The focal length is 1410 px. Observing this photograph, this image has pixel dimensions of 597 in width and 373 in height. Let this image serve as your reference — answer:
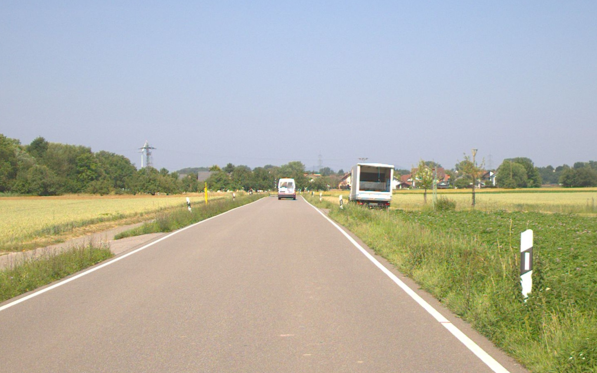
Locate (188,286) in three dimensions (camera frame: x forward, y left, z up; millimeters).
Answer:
(21019, 1631, -1477)

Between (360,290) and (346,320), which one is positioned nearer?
(346,320)

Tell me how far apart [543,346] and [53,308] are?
810 centimetres

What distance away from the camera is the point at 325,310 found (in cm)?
1705

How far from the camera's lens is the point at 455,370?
38.3 feet

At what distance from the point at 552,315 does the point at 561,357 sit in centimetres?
122

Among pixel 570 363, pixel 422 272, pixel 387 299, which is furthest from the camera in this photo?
pixel 422 272

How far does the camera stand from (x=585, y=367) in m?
10.1

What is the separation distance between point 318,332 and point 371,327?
2.42 feet

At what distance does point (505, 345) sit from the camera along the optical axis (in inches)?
528

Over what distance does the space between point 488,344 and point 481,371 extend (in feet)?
6.36

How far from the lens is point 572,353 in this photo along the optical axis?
10949 millimetres

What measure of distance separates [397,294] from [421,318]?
145 inches

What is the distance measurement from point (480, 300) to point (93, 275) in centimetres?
1071

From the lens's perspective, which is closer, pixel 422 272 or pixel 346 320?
pixel 346 320

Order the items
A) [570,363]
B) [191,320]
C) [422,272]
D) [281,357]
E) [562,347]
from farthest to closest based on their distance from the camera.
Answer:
[422,272] > [191,320] > [281,357] > [562,347] > [570,363]

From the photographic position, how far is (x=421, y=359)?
12.3m

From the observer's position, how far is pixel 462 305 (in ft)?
56.4

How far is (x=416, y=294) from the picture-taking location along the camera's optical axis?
19666 millimetres

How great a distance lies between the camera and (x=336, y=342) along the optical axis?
1364cm

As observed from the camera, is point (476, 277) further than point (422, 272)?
No

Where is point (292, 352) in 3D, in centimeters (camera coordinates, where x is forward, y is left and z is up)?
(1280, 5, -149)

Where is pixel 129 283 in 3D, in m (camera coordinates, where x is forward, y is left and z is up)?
(22.52, 2.69, -1.54)
